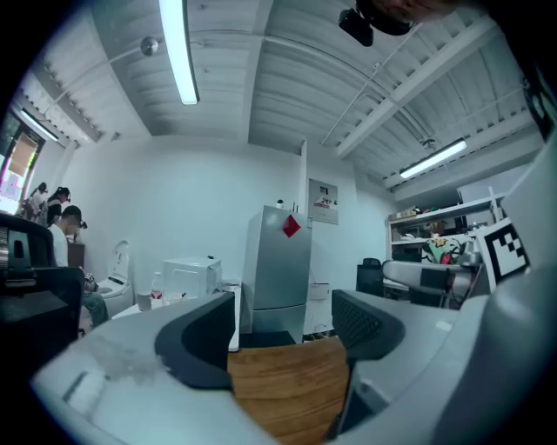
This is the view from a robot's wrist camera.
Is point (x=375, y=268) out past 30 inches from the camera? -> yep
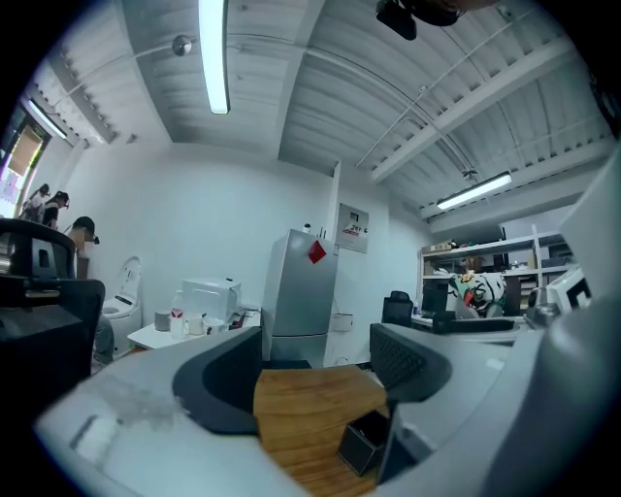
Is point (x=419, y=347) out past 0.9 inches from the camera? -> yep
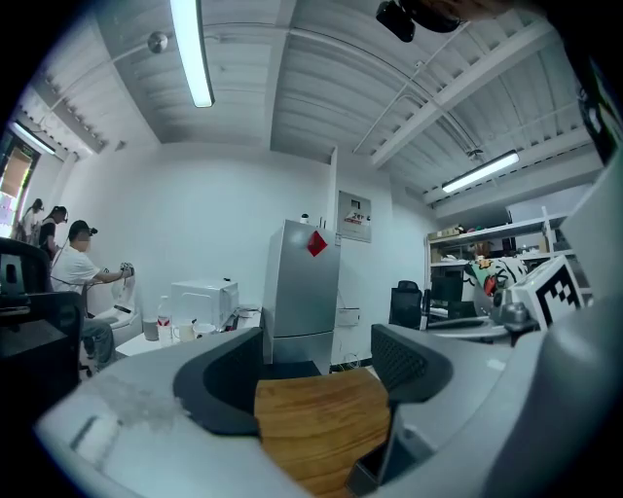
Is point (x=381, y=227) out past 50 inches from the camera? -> yep
